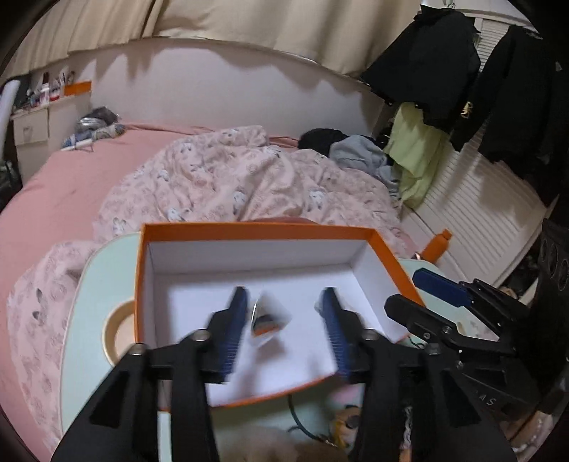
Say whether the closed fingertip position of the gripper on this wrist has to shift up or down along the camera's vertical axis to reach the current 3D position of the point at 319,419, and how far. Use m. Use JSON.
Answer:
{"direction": "down", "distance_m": 0.118}

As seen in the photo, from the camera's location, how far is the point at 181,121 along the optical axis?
3.391 feet

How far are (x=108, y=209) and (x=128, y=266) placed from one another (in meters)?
0.436

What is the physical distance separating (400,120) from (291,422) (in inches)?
46.11

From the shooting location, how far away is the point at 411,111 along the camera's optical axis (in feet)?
2.495

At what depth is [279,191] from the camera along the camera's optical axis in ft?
1.781

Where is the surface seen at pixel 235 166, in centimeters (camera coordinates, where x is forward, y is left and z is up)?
(50.4, 11.5, 17.7)

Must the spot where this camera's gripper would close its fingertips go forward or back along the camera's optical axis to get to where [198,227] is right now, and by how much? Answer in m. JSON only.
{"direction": "forward", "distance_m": 0.032}

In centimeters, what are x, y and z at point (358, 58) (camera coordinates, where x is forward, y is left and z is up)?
(85.6, -42.7, 101.8)

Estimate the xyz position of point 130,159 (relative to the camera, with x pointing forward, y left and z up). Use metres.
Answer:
(0.690, 0.620, 0.325)

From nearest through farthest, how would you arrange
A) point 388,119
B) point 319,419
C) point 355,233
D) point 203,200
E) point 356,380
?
point 356,380
point 319,419
point 355,233
point 203,200
point 388,119

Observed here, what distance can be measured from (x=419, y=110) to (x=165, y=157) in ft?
3.547

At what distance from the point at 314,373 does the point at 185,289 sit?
0.139m

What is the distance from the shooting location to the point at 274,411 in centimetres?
13.5

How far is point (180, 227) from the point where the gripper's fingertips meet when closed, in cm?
9.4

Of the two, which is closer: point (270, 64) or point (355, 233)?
point (355, 233)

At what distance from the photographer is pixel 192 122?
1.058 m

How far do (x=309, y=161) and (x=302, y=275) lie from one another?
754 mm

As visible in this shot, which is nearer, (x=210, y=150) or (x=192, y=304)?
(x=192, y=304)

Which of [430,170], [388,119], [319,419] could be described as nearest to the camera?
[319,419]

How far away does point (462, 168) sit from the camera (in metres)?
0.632

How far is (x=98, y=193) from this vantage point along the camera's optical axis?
0.505 metres

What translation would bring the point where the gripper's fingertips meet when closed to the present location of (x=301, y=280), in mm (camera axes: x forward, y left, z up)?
(102, -21, -10)

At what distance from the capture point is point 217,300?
0.187 m

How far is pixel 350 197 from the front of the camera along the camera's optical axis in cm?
74.8

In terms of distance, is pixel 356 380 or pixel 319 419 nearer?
pixel 356 380

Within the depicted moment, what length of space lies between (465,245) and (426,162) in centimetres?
39.7
